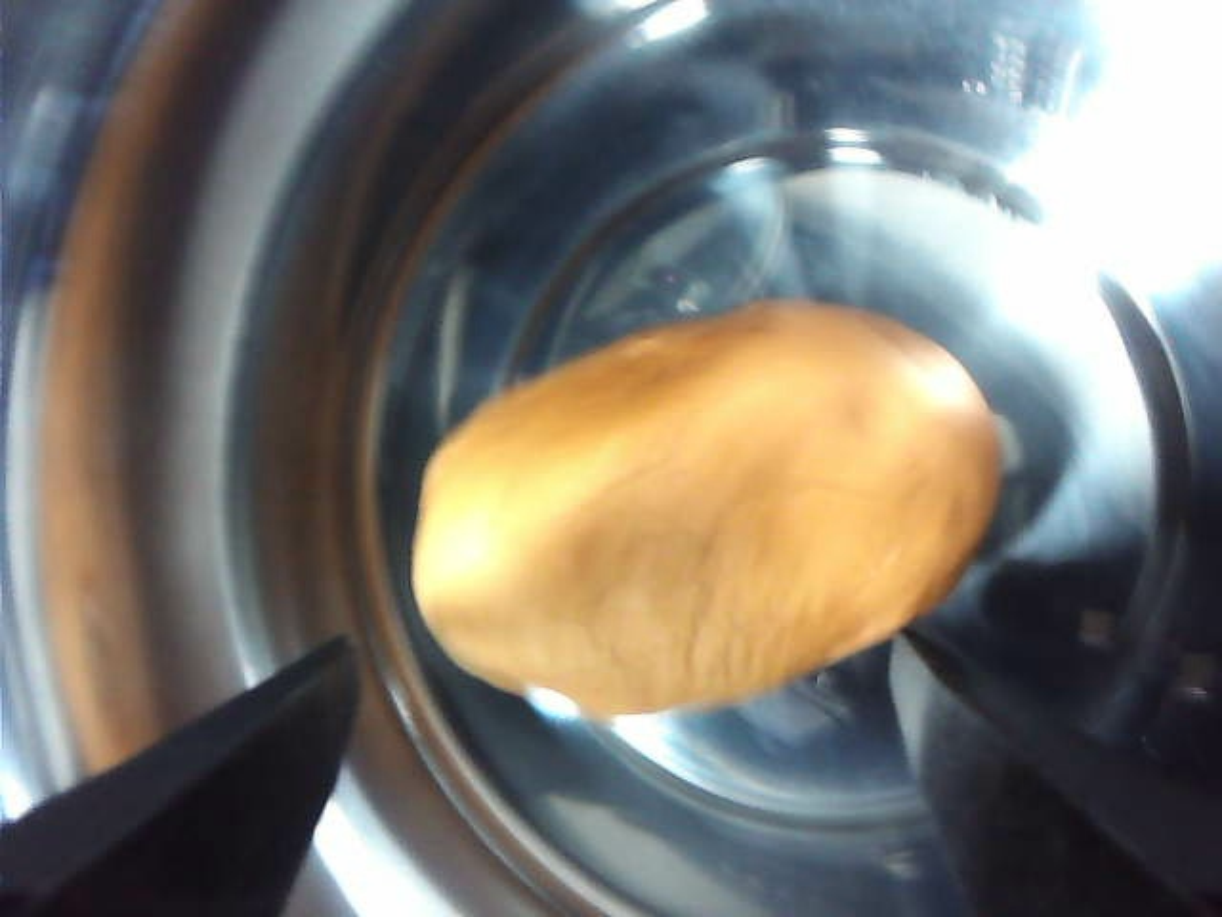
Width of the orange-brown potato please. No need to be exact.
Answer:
about 53mm
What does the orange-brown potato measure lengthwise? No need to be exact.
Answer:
about 88mm
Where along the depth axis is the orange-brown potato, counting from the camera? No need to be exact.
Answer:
about 110mm
